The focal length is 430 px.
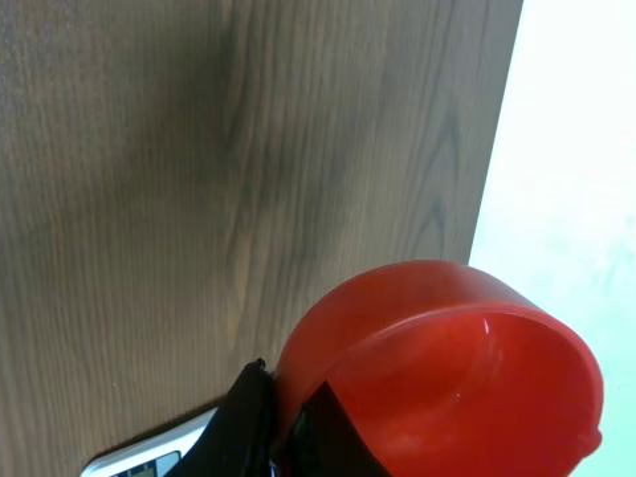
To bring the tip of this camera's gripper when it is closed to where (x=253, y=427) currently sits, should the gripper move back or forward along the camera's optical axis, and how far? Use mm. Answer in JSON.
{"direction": "back", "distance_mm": 29}

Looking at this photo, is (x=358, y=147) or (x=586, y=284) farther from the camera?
(x=586, y=284)

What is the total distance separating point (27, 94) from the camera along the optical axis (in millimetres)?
182

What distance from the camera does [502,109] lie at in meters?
0.486

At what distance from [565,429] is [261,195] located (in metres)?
0.225

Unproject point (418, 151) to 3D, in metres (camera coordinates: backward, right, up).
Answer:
(-0.403, 0.090, 0.079)

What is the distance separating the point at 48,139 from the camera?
7.61 inches

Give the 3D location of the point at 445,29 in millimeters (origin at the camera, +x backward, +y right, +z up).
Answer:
(-375, 108, 178)

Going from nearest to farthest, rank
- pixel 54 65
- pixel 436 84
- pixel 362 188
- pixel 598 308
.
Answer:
1. pixel 54 65
2. pixel 362 188
3. pixel 436 84
4. pixel 598 308

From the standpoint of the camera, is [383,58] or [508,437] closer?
[508,437]

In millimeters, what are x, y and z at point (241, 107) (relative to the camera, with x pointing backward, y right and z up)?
(-261, -47, 80)

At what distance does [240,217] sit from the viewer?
28.6cm

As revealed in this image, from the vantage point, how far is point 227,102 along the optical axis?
25.3cm

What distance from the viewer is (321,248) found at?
1.156 feet

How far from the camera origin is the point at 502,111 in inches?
19.13

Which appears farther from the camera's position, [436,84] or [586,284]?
[586,284]

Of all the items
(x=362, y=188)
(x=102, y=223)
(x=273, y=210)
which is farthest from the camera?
(x=362, y=188)

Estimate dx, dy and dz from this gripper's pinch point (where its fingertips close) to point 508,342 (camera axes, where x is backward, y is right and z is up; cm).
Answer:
(-1.1, 5.3, 0.9)

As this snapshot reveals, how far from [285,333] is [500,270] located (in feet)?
0.980

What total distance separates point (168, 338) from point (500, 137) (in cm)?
41.0

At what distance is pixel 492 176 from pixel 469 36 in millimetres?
167

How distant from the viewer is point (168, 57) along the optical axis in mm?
221

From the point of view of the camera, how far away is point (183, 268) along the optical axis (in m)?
0.268

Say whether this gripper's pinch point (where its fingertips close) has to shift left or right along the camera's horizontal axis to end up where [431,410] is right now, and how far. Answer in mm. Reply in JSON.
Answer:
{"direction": "right", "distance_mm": 38}

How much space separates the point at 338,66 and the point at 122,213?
17.9 centimetres

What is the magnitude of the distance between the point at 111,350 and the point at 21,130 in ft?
0.441

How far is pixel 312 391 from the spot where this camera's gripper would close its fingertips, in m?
0.019
